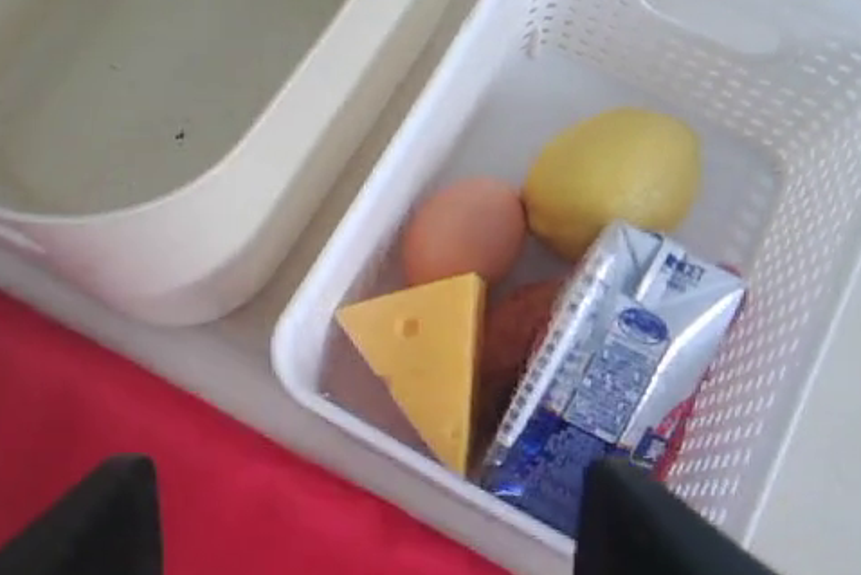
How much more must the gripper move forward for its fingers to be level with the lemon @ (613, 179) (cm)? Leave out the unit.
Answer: 20.5
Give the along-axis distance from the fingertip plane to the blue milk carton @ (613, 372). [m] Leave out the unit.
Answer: 0.146
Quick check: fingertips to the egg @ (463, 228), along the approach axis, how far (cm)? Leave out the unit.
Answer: 21.2
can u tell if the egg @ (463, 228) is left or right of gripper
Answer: right
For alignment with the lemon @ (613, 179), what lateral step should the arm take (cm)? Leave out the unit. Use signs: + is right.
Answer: 8.8
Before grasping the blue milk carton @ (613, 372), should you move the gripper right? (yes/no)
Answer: yes
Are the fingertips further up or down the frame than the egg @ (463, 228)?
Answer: down
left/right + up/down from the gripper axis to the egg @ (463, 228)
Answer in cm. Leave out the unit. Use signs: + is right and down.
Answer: [3.7, 2.6]
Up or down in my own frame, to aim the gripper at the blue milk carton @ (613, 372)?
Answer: down
